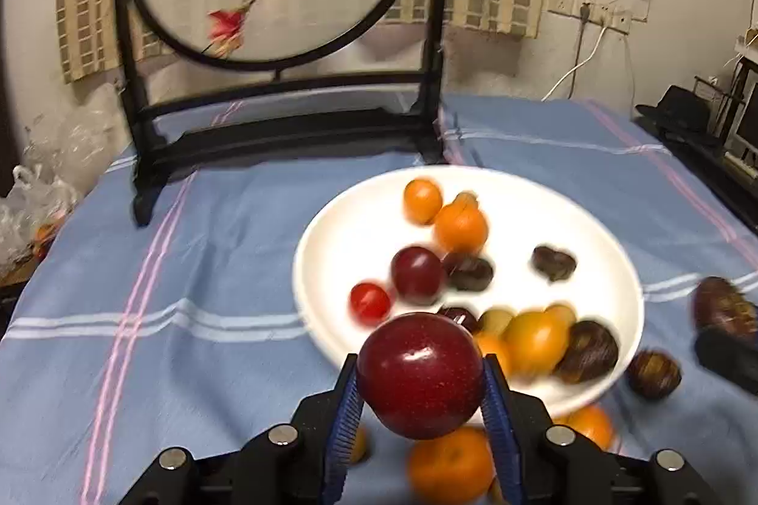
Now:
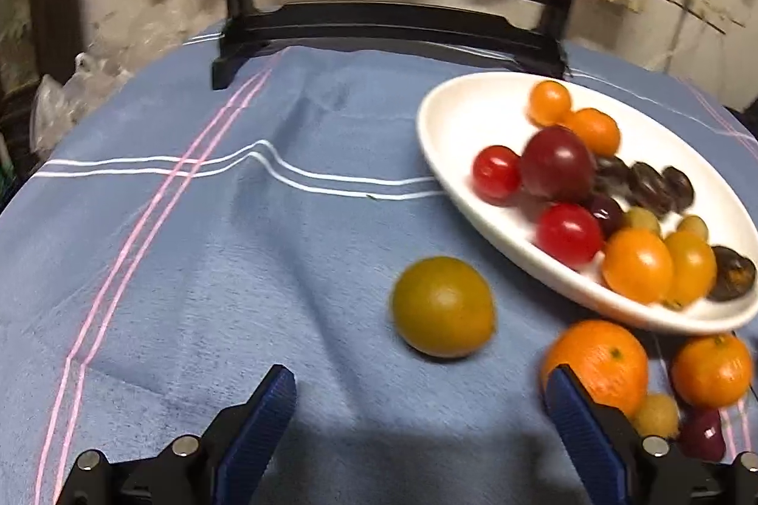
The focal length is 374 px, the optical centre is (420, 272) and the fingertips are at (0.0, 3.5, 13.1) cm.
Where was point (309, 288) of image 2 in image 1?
[237, 430]
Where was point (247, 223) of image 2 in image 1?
[184, 379]
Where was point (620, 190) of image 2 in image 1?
[484, 285]
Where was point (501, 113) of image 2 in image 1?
[379, 222]
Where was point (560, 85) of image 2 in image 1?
[429, 181]
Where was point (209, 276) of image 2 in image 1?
[167, 429]
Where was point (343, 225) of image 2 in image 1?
[254, 368]
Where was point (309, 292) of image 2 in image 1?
[237, 433]
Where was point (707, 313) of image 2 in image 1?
[556, 396]
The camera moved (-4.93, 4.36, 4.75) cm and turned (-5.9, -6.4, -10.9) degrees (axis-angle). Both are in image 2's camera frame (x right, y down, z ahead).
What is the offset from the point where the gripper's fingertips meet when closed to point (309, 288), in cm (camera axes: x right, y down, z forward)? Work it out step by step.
In image 1: (237, 430)
Lens distortion: too large to triangulate
Depth by eye ≈ 15.6 cm
Right of the camera ≈ -4.8 cm
Down from the camera ≈ 0.7 cm
From the fingertips = (right, down, depth) − fingertips = (-4.8, 0.7, 15.6) − (0.0, 3.5, 13.1) = (-4.8, -2.8, 2.5) cm
Would the fingertips close on that exact spot? no
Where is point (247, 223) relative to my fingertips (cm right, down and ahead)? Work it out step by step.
In image 1: (184, 379)
Lens distortion: too large to triangulate
Depth by eye ≈ 16.4 cm
Right of the camera ≈ -8.2 cm
Down from the camera ≈ -2.3 cm
From the fingertips = (right, down, depth) − fingertips = (-8.2, -2.3, 16.4) − (0.0, 3.5, 13.1) = (-8.2, -5.8, 3.3) cm
Would the fingertips close on that exact spot? no
